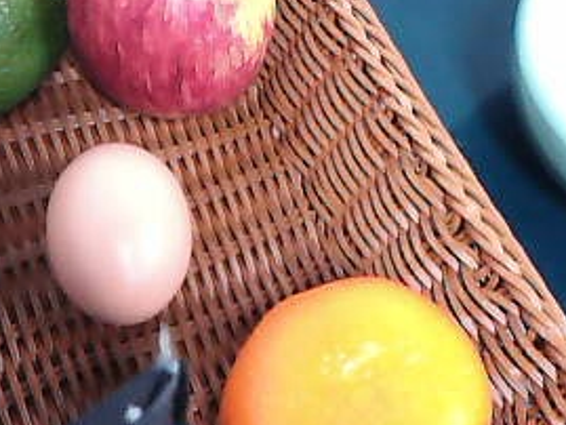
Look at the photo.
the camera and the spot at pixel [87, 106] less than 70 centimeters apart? yes
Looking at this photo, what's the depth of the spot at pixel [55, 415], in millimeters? 309 millimeters
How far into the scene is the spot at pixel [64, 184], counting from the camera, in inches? 12.1 inches
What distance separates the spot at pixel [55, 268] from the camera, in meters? 0.304 meters
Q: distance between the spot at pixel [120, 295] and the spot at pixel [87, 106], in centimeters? 9.6 centimeters
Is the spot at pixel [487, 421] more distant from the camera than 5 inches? yes
